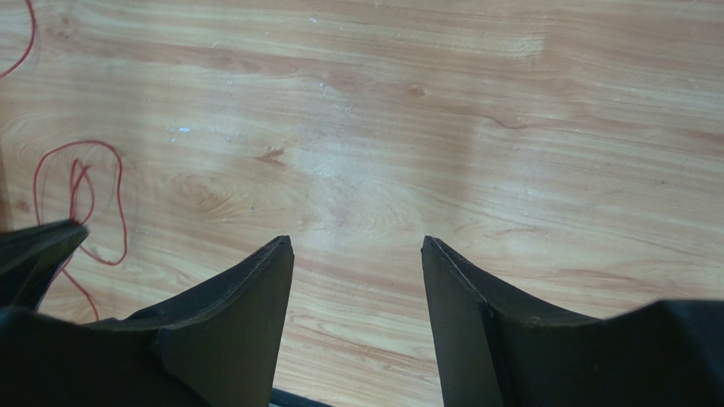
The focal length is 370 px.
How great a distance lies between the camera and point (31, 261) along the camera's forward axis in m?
0.214

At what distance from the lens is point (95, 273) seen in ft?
1.102

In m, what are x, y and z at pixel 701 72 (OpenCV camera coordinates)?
(0.184, -0.070, 0.193)

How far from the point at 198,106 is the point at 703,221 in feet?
1.097

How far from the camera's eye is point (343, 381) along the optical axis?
0.298m

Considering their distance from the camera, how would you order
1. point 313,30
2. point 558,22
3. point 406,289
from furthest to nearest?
1. point 406,289
2. point 313,30
3. point 558,22

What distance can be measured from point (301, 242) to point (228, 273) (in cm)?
17.3

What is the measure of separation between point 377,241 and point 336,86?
0.110m

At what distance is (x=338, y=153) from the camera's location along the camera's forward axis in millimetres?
252

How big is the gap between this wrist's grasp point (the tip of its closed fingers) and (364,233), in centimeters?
11.3

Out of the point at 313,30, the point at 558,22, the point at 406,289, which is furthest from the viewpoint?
the point at 406,289

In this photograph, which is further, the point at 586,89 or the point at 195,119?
the point at 195,119

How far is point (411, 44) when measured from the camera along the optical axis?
0.736 ft

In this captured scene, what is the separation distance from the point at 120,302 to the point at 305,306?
0.186 meters

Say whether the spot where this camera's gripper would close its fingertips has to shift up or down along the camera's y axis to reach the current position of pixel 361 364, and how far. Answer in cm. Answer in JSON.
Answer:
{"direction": "down", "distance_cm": 11.3}

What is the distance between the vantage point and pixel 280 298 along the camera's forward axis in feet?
0.408

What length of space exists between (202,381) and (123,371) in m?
0.020

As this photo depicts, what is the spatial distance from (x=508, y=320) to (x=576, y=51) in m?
0.201

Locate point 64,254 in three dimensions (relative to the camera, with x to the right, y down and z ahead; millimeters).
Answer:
(-196, 35, 241)

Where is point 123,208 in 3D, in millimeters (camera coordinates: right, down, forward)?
(-200, 6, 309)

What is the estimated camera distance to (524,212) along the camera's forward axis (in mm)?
232

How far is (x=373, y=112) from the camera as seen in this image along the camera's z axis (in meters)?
0.240

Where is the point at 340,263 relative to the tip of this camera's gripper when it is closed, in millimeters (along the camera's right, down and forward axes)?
(-12, 29, 123)

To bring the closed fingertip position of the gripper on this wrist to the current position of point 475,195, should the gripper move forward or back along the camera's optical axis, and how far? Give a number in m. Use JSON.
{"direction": "forward", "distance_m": 0.087}

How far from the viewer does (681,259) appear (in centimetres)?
21.7

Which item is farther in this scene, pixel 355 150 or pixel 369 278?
pixel 369 278

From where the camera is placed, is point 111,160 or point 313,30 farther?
point 111,160
